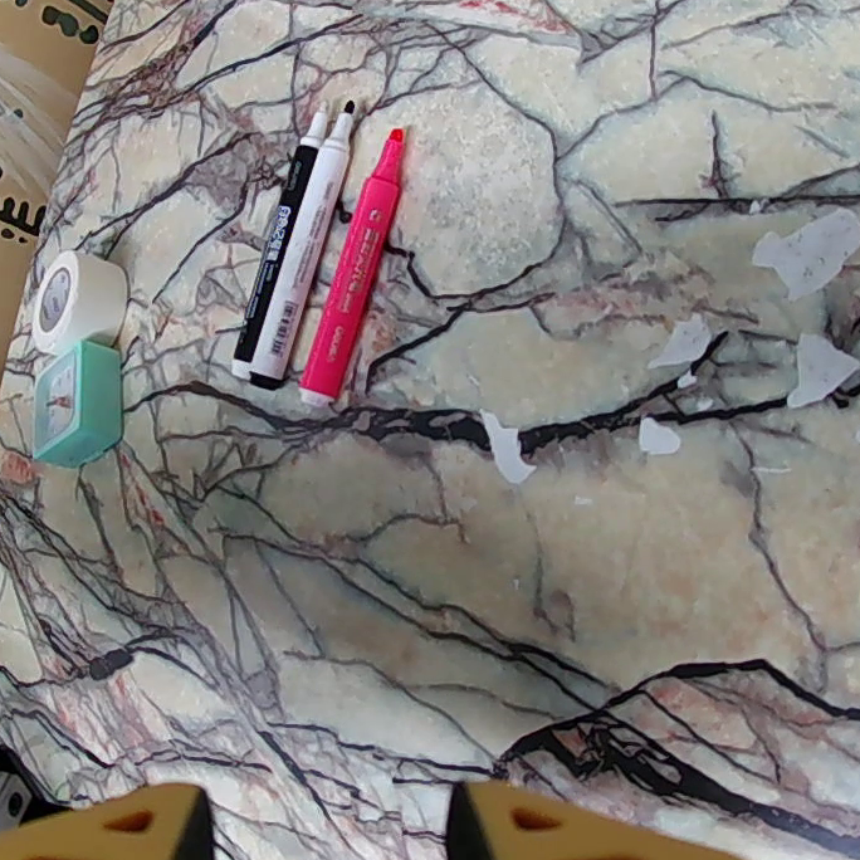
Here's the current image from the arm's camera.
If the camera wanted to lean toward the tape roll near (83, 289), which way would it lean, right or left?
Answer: left
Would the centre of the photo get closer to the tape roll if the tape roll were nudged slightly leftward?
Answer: no
